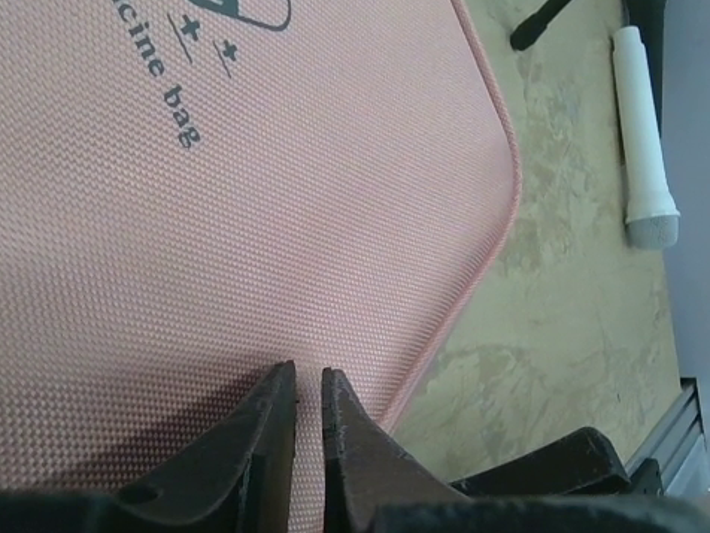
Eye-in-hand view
Tell me the distance between the camera and the medicine kit at pixel (76, 220). (Unit: mm)

About 114 mm

Tell me the distance between the camera and the surface at (452, 156). (Unit: mm)

About 219 mm

Tell me the distance between the camera and the surface at (9, 90). (Unit: mm)

About 108 mm

Tell me the distance between the camera and the surface at (586, 42). (Unit: mm)

About 586 mm

Tell me the distance between the camera and the surface at (661, 335). (Unit: mm)

About 679 mm

Tell me the distance between the camera and the surface at (137, 368). (Unit: mm)

About 118 mm

farther from camera: the surface at (636, 460) or the surface at (572, 330)?

The surface at (636, 460)

Now find how far the medicine kit at pixel (76, 220) is from the surface at (636, 460). (Unit: mm)

About 605 mm

